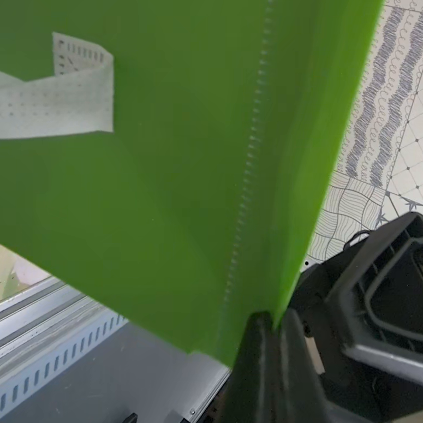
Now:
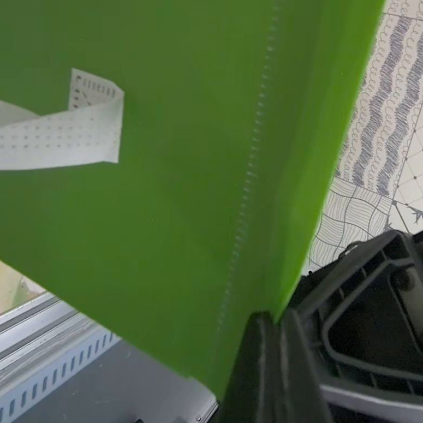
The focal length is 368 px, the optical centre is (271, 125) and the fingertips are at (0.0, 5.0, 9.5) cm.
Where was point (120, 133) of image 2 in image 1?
[112, 100]
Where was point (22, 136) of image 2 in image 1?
[6, 103]
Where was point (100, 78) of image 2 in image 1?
[85, 42]
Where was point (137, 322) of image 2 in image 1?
[139, 297]
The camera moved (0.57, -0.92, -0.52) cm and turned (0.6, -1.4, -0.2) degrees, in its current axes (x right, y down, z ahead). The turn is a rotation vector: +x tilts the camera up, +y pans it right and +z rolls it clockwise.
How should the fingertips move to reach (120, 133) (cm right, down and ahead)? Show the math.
Match in image 1: (112, 100)
Lens distortion: small
With the camera's turn undone = (112, 100) rotated by (-0.6, 1.4, 0.2) degrees = (123, 104)
Shift in y = 104 - 133 = -29 px
Pixels from centre = 104 - 125 = -21 px
Depth = (focal length * move down - pixels from centre * move ahead) / shift = (368 * (-0.92) - (-21) * (-0.52)) / (-29) = (-338.56 - 10.92) / (-29) = -349.48 / (-29) = 12.1 cm
Right of the camera = (x - centre x) * depth / focal length = (120 - 271) * 12.1 / 368 = -5.0 cm
Down from the camera = (y - centre y) * depth / focal length = (133 - 125) * 12.1 / 368 = 0.3 cm
From the fingertips = (right, down, depth) - fingertips = (-5.0, 0.3, 12.1) - (0.0, 5.0, 9.5) = (-5.0, -4.7, 2.6) cm
If I closed now, would that point be between the fingertips? no
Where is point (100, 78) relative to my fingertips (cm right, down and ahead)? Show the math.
Match in image 1: (85, 42)
Lens distortion: small
With the camera's turn undone = (85, 42) rotated by (-0.6, 1.4, 0.2) degrees = (97, 46)
Shift in y = 46 - 78 = -32 px
Pixels from centre = 46 - 125 = -79 px
Depth = (focal length * move down - pixels from centre * move ahead) / shift = (368 * (-0.92) - (-79) * (-0.52)) / (-32) = (-338.56 - 41.08) / (-32) = -379.64 / (-32) = 11.9 cm
Right of the camera = (x - centre x) * depth / focal length = (100 - 271) * 11.9 / 368 = -5.5 cm
Down from the camera = (y - centre y) * depth / focal length = (78 - 125) * 11.9 / 368 = -1.5 cm
From the fingertips = (right, down, depth) - fingertips = (-5.5, -1.5, 11.9) - (0.0, 5.0, 9.5) = (-5.5, -6.5, 2.4) cm
If I closed now, would that point be between the fingertips? no
